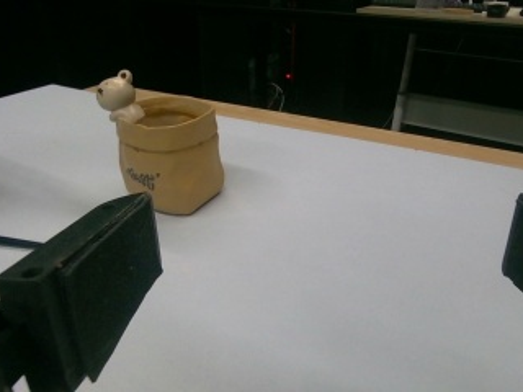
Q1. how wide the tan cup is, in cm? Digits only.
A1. 7.8

